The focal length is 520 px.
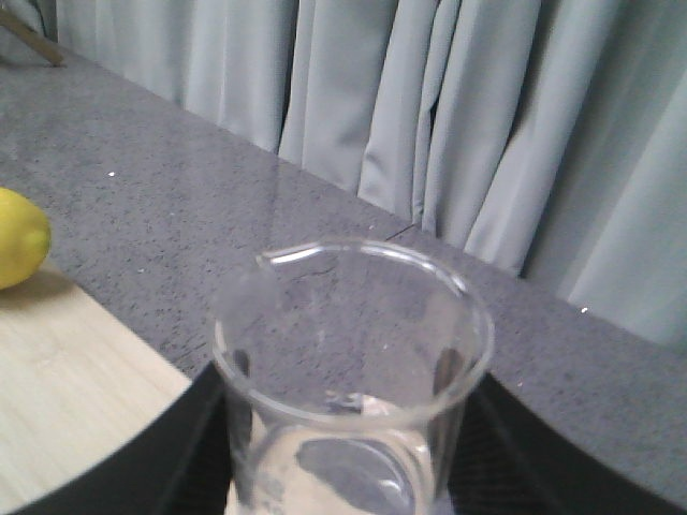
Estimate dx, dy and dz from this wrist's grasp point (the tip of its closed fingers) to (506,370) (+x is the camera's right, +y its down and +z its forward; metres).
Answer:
(0.117, 0.061, 0.273)

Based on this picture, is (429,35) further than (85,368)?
Yes

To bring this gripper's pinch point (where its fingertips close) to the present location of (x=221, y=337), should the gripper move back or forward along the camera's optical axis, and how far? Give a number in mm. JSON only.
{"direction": "back", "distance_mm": 20}

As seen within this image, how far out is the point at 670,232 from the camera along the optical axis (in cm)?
42.8

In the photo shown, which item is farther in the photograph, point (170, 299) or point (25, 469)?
point (170, 299)

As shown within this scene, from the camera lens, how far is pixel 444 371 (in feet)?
0.37

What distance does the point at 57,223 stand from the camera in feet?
1.43

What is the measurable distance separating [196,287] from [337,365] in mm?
306

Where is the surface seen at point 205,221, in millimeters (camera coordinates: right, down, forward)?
(-131, -22, 487)

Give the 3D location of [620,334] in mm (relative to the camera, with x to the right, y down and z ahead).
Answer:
(240, 78, 464)

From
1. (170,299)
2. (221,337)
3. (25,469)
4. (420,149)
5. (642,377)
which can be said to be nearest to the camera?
(221,337)

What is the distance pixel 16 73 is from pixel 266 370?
78.5cm

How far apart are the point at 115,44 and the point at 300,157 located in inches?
14.36

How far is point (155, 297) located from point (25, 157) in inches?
10.25

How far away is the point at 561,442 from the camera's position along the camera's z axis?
0.257 feet

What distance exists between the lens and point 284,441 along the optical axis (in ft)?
0.29

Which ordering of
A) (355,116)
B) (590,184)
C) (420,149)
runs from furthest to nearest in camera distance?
(355,116) > (420,149) > (590,184)

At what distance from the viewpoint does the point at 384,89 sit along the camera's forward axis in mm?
542

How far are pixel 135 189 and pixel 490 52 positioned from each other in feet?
1.16

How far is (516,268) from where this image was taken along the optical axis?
1.697ft

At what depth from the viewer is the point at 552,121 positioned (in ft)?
1.46

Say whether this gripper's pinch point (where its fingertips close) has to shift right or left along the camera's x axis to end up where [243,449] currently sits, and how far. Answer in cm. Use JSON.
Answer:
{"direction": "left", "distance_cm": 2.1}

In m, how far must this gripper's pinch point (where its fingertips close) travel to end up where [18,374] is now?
0.24

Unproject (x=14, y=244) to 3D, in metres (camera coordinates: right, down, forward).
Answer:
(-0.188, -0.001, 0.299)

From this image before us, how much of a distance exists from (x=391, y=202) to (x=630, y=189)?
235mm

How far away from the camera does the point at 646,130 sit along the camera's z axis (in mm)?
422

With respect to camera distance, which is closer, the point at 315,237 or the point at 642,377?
the point at 642,377
